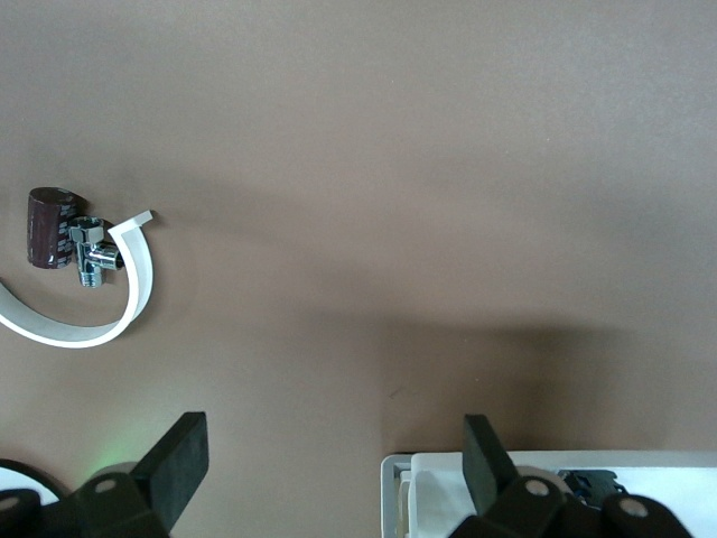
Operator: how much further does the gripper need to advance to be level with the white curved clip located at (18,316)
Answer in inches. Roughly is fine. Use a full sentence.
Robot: Measured along the approach axis, the fingertips are short of the white curved clip located at (18,316) by 9 inches.
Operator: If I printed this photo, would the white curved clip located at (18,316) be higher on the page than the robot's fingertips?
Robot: Yes.
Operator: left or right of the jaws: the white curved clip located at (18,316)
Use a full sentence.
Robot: Relative to the gripper, the white curved clip located at (18,316) is on the left.
